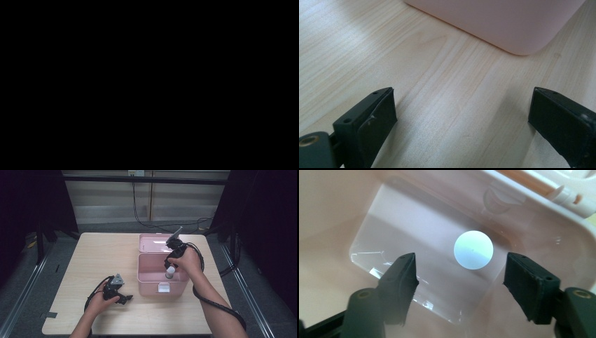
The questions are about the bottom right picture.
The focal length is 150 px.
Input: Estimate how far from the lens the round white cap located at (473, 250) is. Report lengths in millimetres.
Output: Its depth is about 155 millimetres.
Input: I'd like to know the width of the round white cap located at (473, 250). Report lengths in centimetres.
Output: Looks like 3.9 centimetres.
